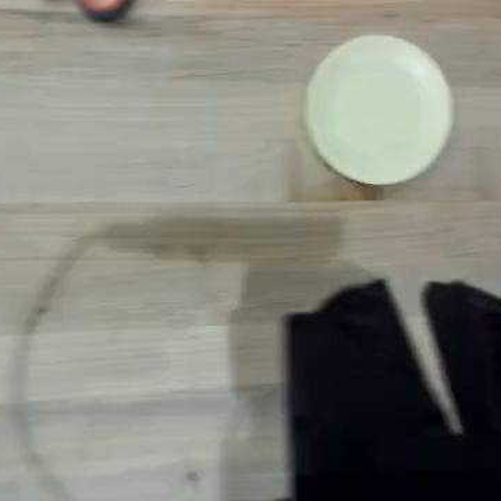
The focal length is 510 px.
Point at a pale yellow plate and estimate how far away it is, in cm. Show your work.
Location: (380, 98)
Opposite edges: (378, 35), (378, 184)
Apparent size = 184 - 35 = 149 px
Actual size ≈ 11.5 cm
Distance = focal length × actual size / apparent size = 510 × 11.5 / 149 = 39.4 cm
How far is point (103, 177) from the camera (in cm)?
36.7
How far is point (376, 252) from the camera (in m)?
0.40
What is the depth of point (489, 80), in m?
0.41
